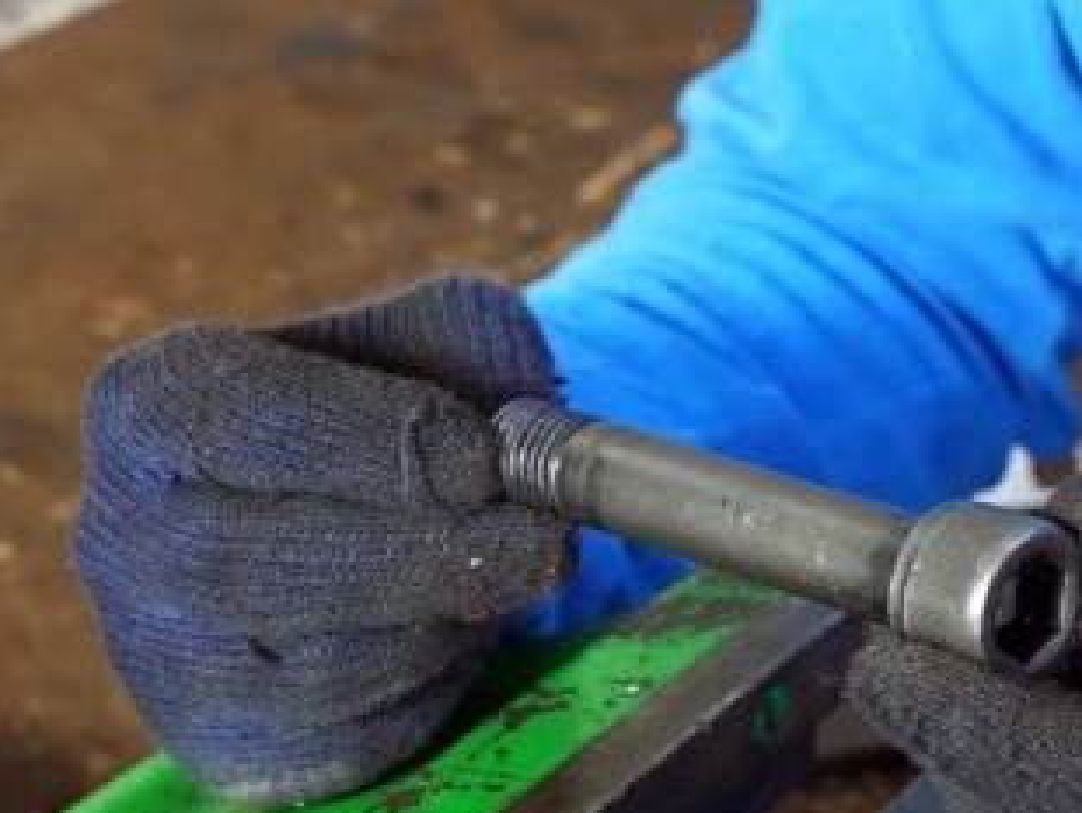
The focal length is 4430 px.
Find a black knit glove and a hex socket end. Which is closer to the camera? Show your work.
Black knit glove: pixel (312, 528), depth ≈ 86.4 cm
Hex socket end: pixel (989, 587), depth ≈ 76.3 cm
Depths: 76.3 < 86.4
Closer: hex socket end
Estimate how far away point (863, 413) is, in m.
1.033
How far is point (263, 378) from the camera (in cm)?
86.6
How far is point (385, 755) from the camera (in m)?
0.898
